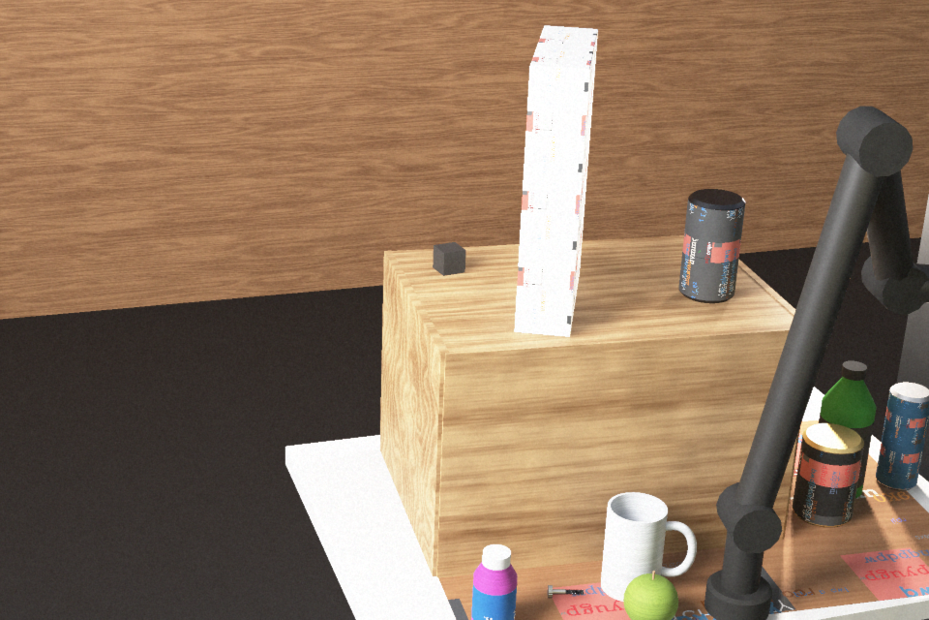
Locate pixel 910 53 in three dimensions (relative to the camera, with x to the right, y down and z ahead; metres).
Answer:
(1.282, -0.737, 4.347)

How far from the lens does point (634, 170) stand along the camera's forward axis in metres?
4.205

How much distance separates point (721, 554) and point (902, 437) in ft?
1.013

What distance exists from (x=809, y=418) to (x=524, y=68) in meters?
2.033

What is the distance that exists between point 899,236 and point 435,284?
0.537 metres

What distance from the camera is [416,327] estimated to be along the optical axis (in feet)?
5.669

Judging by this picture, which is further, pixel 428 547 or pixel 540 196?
pixel 428 547

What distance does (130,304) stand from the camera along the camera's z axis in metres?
3.884

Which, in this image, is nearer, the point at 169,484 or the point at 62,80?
the point at 169,484

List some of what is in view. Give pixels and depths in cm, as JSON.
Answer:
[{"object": "cube", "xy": [449, 259], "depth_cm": 181.4}]

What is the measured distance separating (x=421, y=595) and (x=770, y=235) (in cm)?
295.4

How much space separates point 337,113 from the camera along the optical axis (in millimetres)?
3863

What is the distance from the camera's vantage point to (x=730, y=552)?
5.405 ft

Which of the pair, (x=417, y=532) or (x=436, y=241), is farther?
(x=436, y=241)

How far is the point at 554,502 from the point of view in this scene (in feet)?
5.657

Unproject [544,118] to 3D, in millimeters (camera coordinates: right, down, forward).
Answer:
(83, -199, 1575)

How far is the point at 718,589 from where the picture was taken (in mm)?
1665

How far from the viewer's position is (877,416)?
349.0 cm
